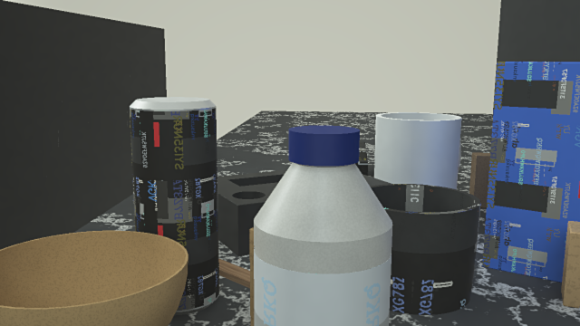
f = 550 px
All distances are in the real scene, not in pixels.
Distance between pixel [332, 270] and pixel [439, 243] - 15 centimetres
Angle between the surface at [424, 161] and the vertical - 0°
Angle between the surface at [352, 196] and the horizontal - 56°
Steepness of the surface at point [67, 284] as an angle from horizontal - 63°
